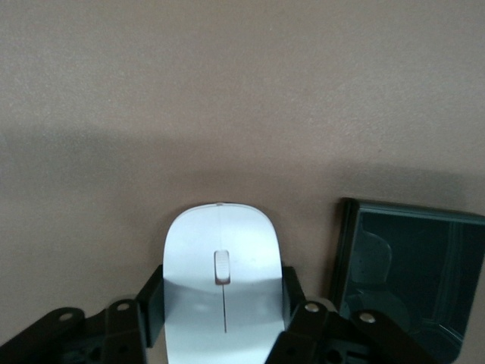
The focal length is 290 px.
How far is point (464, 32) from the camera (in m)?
0.146
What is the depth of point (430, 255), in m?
0.149
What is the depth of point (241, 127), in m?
0.145
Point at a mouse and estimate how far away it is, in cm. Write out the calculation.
Location: (223, 284)
Opposite edges: (164, 285), (281, 281)
Span in pixels = √((281 - 164)² + (285 - 281)²) = 117 px
Physical span ≈ 5.6 cm
Depth = focal length × physical span / span in pixels = 290 × 5.6 / 117 = 13.9 cm
